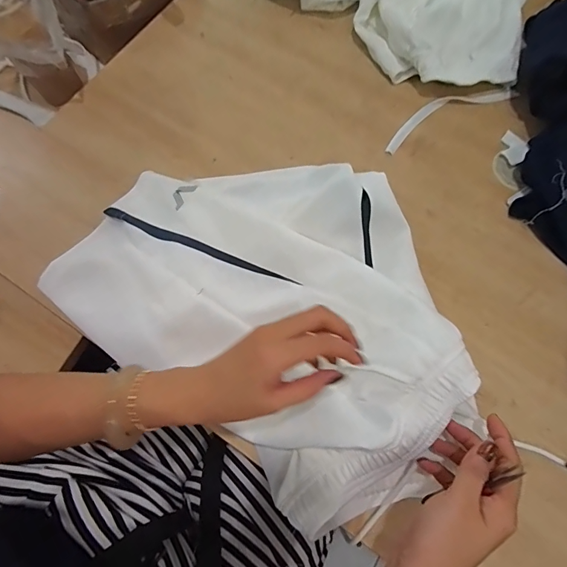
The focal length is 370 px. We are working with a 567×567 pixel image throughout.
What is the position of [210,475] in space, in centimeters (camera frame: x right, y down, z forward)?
(-9.1, 23.7, 46.1)

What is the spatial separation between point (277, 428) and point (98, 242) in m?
0.304

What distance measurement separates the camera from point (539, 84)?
475 mm

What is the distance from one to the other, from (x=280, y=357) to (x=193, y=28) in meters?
0.570

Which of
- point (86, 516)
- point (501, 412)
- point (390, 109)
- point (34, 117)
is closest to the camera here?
point (86, 516)

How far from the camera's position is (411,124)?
532mm

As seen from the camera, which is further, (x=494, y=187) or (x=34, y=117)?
(x=34, y=117)

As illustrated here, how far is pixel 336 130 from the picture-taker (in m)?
0.539

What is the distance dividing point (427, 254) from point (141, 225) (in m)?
0.359

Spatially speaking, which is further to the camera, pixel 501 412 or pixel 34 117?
pixel 34 117

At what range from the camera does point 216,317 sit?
0.416 meters

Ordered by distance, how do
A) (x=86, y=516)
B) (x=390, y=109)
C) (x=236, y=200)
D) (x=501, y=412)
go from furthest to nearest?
(x=390, y=109)
(x=236, y=200)
(x=501, y=412)
(x=86, y=516)

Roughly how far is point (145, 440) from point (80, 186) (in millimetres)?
346

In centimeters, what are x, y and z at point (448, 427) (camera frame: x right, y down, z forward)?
(15.5, 13.5, 35.1)

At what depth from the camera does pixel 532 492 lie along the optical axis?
38.1 cm

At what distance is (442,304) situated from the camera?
449mm

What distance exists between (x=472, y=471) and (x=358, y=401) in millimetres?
110

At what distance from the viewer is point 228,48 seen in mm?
582

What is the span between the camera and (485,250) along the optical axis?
47.5cm

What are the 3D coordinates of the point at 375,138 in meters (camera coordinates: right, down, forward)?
(0.130, -0.204, 0.525)

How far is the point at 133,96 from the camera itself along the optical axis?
0.538 metres

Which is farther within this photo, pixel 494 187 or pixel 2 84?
pixel 2 84

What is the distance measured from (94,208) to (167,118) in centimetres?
16.1
